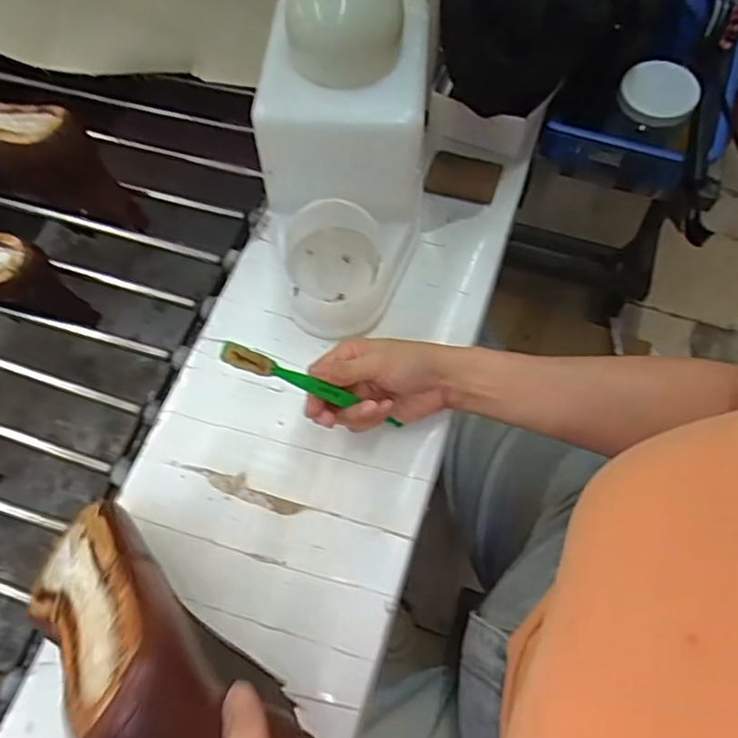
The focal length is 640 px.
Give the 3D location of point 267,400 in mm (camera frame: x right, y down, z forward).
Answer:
(-88, 27, 548)

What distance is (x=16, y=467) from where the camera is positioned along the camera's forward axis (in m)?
0.720

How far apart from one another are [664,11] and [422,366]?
0.642 m

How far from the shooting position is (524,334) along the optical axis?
1158mm

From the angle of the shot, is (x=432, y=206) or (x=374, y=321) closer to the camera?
(x=374, y=321)

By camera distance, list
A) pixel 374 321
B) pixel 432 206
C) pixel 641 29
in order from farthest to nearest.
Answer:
1. pixel 641 29
2. pixel 432 206
3. pixel 374 321

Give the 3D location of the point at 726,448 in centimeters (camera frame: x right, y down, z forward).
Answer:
(15.5, 3.4, 28.8)

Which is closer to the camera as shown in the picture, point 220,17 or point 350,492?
point 350,492

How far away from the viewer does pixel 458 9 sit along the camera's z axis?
518 millimetres

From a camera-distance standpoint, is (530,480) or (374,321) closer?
(374,321)

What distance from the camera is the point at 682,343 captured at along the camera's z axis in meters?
1.511

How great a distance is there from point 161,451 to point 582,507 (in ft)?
1.125

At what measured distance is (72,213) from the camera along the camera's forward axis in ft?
2.206

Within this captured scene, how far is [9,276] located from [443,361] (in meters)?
0.408

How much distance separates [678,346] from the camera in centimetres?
151.0

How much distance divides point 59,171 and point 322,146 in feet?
1.028

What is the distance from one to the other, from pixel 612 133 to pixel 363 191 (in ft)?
1.588

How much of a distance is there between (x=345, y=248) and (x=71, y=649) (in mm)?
371

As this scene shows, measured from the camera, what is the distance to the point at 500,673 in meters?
0.448

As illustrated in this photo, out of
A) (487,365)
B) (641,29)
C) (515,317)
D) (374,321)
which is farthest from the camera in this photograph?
(515,317)

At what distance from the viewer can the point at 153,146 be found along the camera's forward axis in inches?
27.74

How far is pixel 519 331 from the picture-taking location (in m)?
1.158

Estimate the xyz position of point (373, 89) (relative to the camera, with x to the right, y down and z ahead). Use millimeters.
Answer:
(3, -217, 484)
